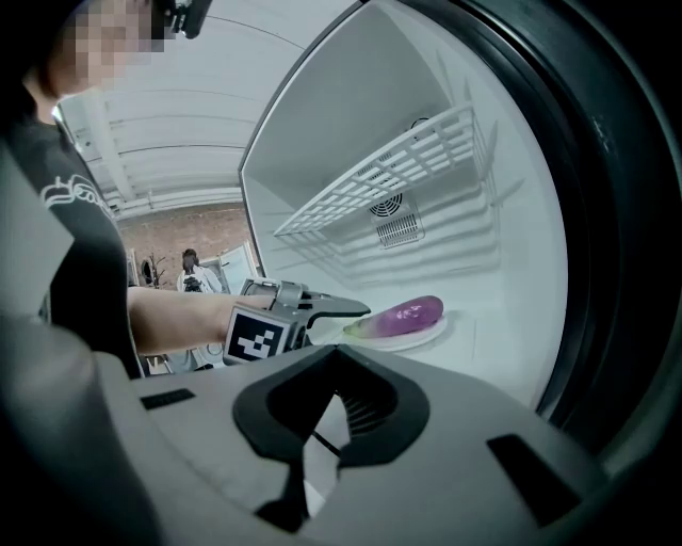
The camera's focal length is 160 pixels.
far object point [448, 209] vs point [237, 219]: point [237, 219]
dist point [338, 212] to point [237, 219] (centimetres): 301.5
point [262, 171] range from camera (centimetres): 29.8
